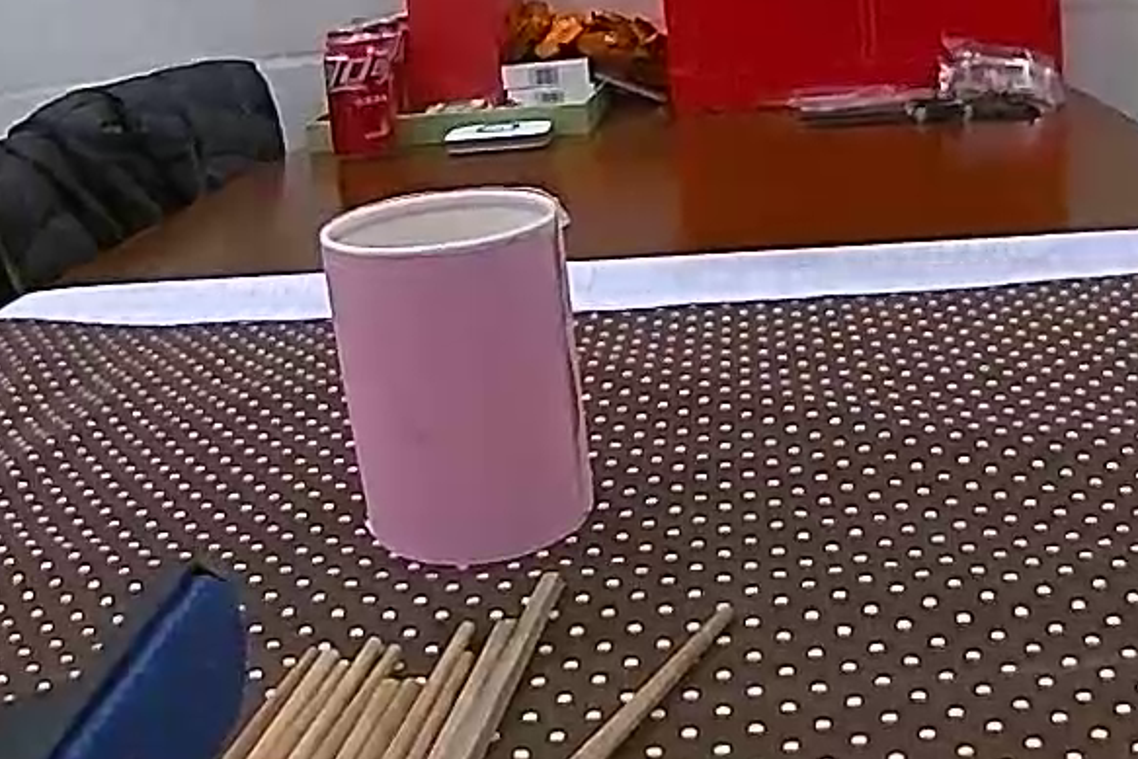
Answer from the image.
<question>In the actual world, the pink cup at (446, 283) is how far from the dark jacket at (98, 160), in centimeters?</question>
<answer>75.6</answer>
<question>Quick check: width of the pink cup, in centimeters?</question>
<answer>7.7</answer>
